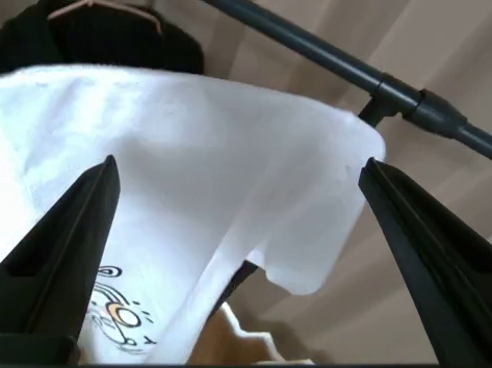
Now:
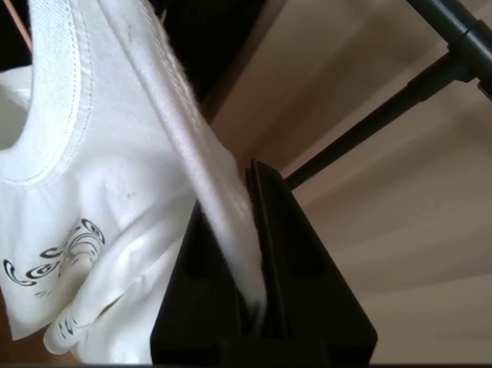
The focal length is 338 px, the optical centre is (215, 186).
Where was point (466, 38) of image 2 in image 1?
[381, 88]
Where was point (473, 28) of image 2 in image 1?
[383, 80]
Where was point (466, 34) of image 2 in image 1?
[380, 85]
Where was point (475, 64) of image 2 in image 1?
[394, 104]
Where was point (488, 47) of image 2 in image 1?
[398, 90]
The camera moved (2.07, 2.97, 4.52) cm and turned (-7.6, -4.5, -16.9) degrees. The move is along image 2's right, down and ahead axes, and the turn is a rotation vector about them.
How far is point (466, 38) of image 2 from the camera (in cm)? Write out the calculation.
In image 1: (381, 88)
Lens distortion: too large to triangulate
Depth by eye ≈ 24.4 cm
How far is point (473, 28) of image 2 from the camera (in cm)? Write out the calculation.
In image 1: (383, 80)
Lens distortion: too large to triangulate
Depth by eye ≈ 24.0 cm
